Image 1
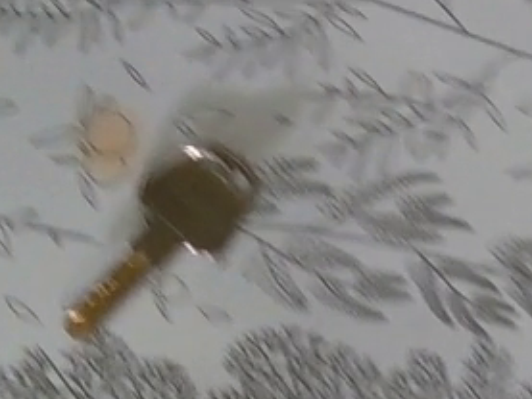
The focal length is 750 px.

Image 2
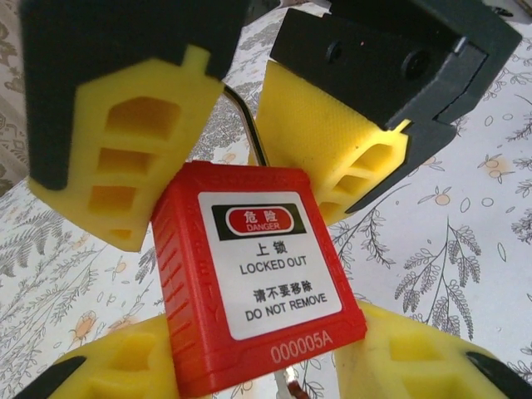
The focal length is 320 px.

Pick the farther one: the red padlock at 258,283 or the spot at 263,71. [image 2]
The spot at 263,71
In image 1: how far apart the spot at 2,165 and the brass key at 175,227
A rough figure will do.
4 centimetres
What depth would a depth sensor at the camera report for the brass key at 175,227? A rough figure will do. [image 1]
17 centimetres
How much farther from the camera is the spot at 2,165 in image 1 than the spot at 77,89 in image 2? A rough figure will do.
13 centimetres
